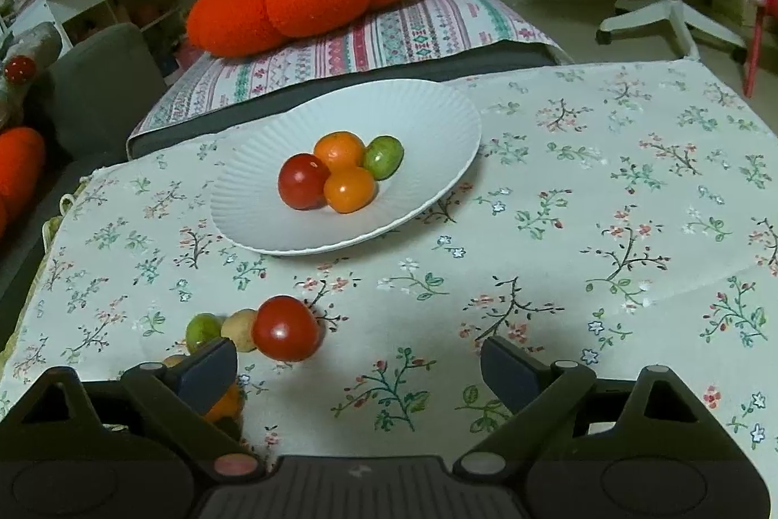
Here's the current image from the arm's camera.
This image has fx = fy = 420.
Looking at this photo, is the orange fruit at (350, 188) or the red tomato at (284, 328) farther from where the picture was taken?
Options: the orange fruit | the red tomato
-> the orange fruit
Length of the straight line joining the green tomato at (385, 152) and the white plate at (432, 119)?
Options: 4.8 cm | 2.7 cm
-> 4.8 cm
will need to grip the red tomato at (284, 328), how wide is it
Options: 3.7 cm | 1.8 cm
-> 3.7 cm
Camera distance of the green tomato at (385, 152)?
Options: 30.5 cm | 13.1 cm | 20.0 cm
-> 30.5 cm
